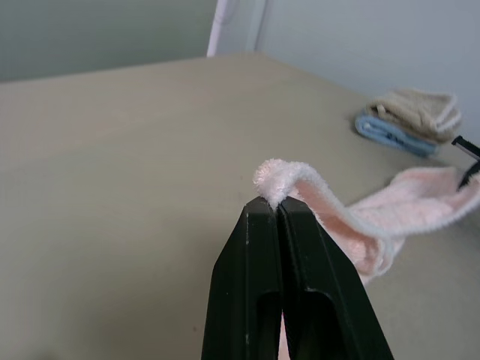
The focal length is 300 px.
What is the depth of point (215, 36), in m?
0.959
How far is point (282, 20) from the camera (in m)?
0.882
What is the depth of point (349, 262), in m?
0.066
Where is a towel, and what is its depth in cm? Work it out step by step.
Position in the image: (376, 129)
Endpoints: (354, 121), (435, 152)
Size in the image = √((435 − 354)² + (152 − 121)²) = 87 px
Physical size ≈ 14.4 cm
Distance from the camera = focal length × physical size ÷ size in the image = 300 × 14.4 ÷ 87 = 49.7 cm
